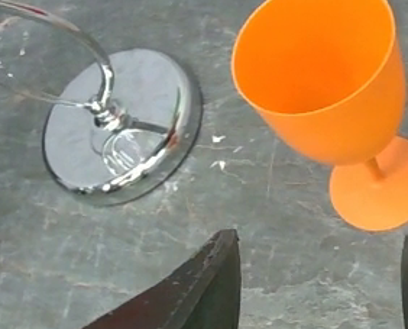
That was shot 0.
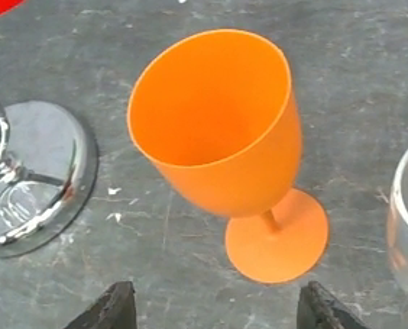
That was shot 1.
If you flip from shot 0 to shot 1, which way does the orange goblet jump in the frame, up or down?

down

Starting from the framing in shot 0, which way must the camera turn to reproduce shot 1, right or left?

right

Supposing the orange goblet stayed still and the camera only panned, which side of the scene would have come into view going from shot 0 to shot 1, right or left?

right

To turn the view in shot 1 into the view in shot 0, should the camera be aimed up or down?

down

